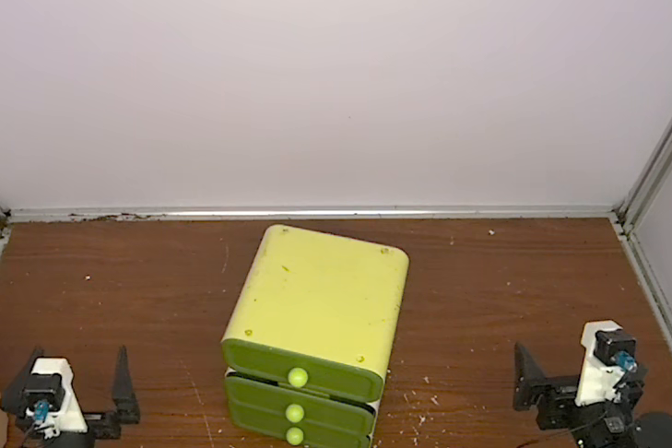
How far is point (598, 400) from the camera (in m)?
0.72
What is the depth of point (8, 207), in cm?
128.5
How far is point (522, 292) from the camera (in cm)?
112.2
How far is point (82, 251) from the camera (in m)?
1.22
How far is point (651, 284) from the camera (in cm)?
118.7
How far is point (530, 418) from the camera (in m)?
0.77
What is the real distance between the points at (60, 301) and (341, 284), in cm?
53.4
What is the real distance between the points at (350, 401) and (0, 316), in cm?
65.0
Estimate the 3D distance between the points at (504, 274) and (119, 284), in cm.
66.6
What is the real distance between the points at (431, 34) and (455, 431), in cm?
57.6
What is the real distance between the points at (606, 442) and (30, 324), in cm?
86.3
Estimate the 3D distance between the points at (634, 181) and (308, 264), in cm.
71.1
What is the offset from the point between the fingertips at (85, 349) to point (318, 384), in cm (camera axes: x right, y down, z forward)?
27.3, 4.3, 1.2
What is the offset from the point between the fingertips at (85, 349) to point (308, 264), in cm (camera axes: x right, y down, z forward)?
26.5, -10.1, 9.0
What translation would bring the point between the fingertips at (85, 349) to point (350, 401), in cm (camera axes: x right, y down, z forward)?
31.3, 6.6, 3.3
